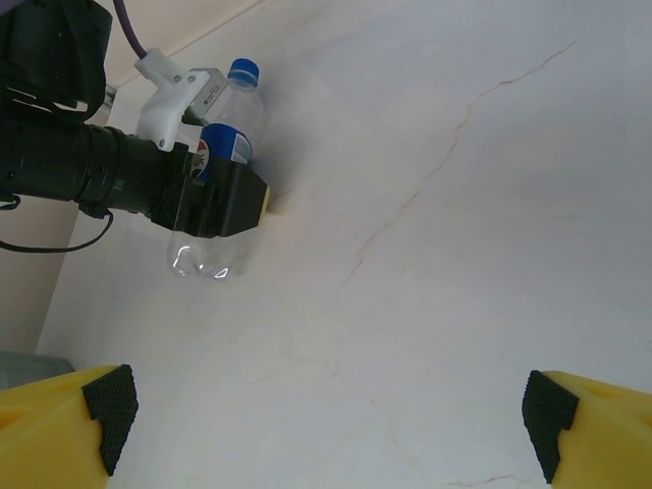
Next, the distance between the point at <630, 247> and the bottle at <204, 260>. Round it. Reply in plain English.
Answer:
Measured point to point, the point at <630, 247> and the bottle at <204, 260> are 33 centimetres apart.
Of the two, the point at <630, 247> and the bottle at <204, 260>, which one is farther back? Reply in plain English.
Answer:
Comparing the bottle at <204, 260> and the point at <630, 247>, the more distant object is the bottle at <204, 260>.
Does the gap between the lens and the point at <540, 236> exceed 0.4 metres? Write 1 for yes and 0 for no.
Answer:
0
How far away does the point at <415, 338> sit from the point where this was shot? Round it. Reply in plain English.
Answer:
Seen from the camera, the point at <415, 338> lies at a depth of 26 centimetres.
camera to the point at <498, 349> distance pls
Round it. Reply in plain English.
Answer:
The point at <498, 349> appears at a camera distance of 23 centimetres.
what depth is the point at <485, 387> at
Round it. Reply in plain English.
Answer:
The point at <485, 387> appears at a camera distance of 22 centimetres.
